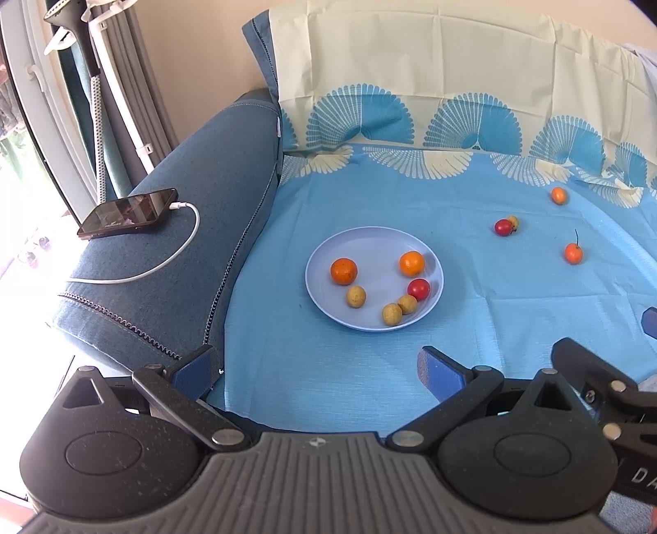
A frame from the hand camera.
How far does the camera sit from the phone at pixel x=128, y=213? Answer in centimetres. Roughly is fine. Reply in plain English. Seen from the camera, the phone at pixel x=128, y=213 lies at a depth of 35 centimetres.
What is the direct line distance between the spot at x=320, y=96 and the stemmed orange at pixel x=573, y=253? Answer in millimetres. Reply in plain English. In the real scene, the spot at x=320, y=96 and the stemmed orange at pixel x=573, y=253 are separated by 626 millimetres, point to point.
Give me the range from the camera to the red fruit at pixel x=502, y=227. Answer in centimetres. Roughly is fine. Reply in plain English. Relative to the camera, the red fruit at pixel x=502, y=227 sits at a depth of 47 centimetres.
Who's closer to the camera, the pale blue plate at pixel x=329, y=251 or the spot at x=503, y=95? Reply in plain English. Looking at the pale blue plate at pixel x=329, y=251 and the spot at x=503, y=95, what sits nearer the lens is the pale blue plate at pixel x=329, y=251.
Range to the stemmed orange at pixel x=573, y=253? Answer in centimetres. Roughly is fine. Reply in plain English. The stemmed orange at pixel x=573, y=253 lies at roughly 40 centimetres from the camera.
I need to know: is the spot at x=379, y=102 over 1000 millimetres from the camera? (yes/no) No.
